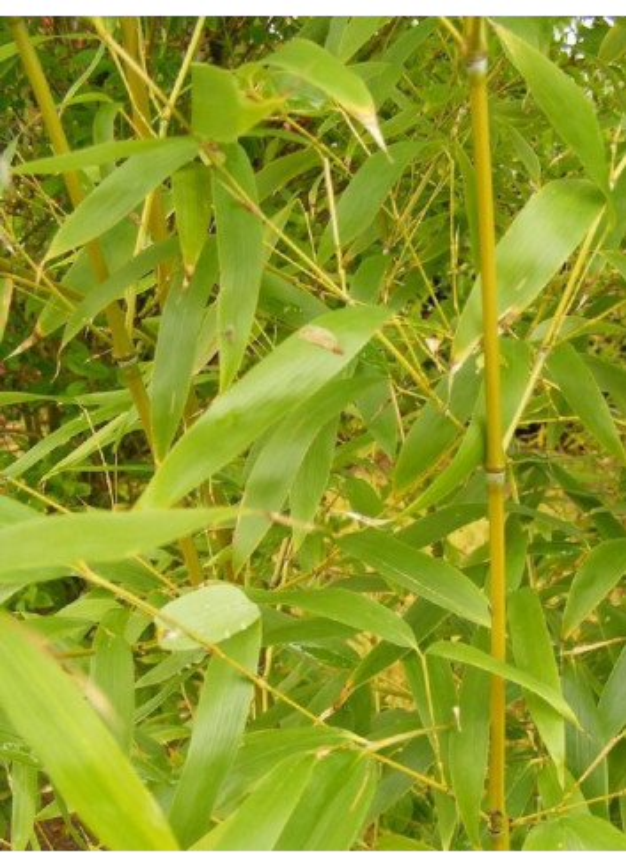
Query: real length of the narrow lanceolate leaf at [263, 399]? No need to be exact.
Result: around 6 inches
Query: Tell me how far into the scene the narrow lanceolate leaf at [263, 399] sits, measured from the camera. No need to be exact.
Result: Somewhere near 35 inches.
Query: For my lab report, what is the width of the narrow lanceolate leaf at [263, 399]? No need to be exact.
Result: I'd estimate 1 inch.
